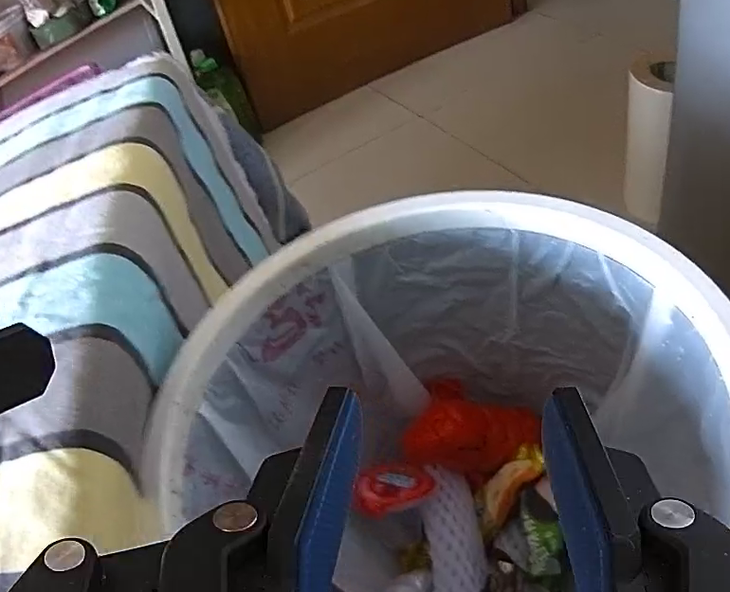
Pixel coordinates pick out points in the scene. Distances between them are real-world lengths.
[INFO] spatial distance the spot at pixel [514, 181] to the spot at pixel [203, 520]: 996 millimetres.
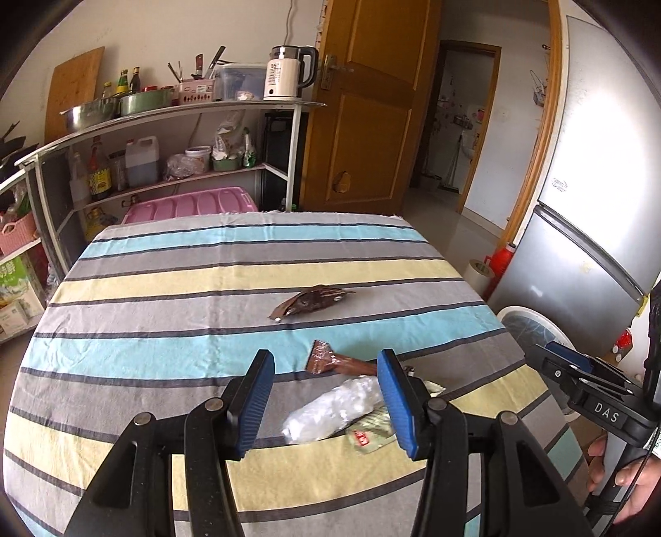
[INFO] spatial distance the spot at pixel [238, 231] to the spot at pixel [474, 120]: 3865 millimetres.
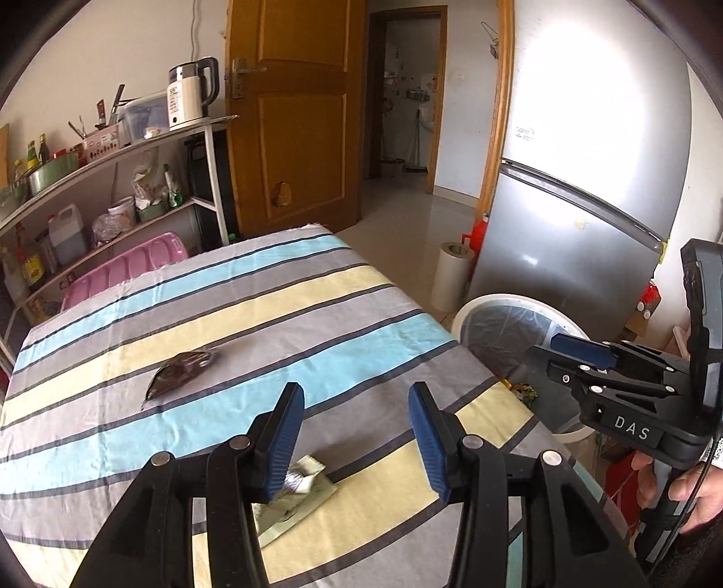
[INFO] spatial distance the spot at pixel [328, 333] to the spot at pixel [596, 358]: 226 millimetres.
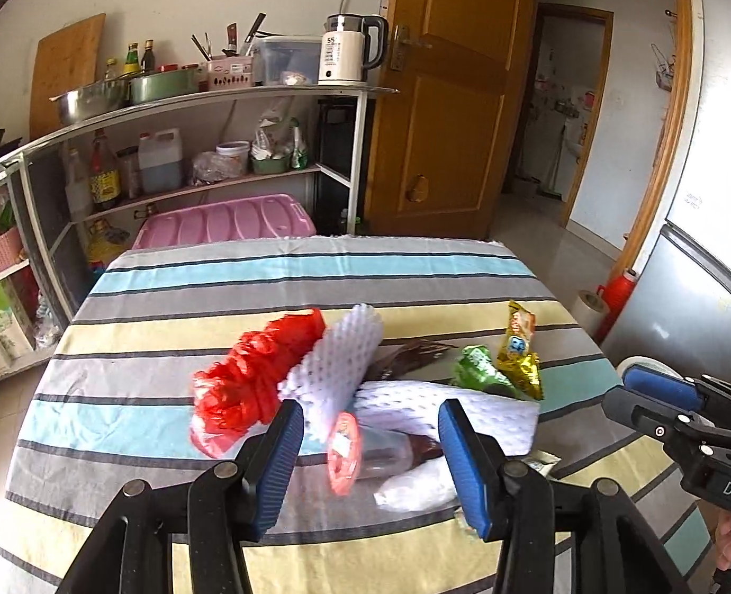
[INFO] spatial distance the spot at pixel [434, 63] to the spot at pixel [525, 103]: 2039 millimetres.
